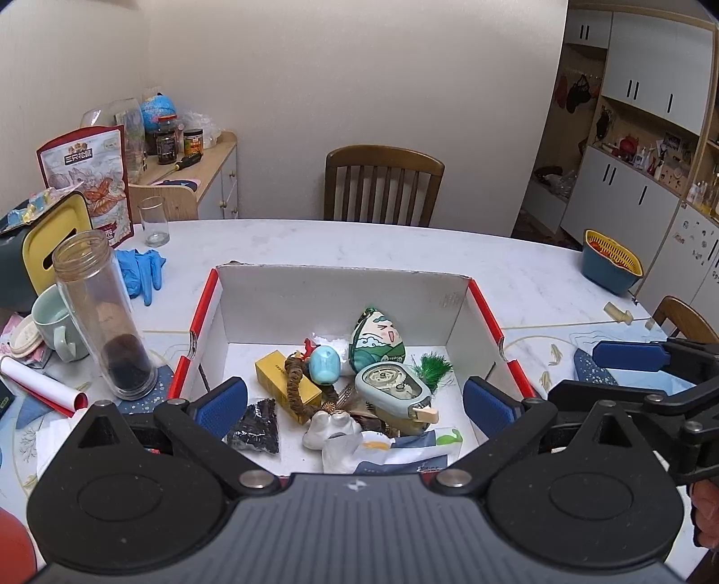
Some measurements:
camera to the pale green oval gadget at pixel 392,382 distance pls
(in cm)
28.3 cm.
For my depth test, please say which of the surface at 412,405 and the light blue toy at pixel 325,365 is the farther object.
The light blue toy at pixel 325,365.
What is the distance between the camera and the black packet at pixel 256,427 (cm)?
28.0 cm.
